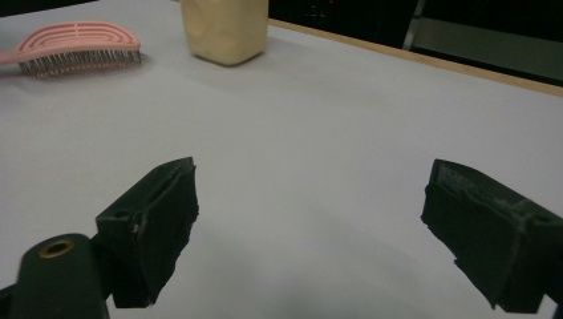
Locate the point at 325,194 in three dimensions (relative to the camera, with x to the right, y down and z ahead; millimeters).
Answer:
(31, 25, 199)

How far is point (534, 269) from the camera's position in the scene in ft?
0.207

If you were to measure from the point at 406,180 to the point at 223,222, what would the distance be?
0.136 meters

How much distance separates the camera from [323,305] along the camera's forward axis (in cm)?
14.3

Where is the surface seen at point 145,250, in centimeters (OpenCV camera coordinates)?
(-3.0, 2.0, 6.4)

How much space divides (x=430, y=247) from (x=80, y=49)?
0.360 m

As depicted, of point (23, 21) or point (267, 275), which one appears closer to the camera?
point (267, 275)

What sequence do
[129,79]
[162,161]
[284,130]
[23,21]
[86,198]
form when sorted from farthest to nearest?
[23,21] > [129,79] > [284,130] > [162,161] > [86,198]

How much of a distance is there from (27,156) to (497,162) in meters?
0.366

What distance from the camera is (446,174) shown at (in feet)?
0.276

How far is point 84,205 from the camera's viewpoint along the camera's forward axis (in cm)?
18.2

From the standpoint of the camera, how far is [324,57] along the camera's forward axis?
0.385 m

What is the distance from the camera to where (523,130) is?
27.2 centimetres

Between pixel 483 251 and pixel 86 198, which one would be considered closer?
pixel 483 251

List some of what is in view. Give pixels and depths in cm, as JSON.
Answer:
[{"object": "hairbrush", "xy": [73, 45], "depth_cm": 29.0}, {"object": "cup", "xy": [226, 31], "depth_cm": 31.6}]

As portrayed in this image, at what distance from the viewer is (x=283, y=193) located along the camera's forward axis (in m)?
0.198

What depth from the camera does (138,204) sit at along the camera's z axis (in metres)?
0.066

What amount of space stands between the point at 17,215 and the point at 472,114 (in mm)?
379
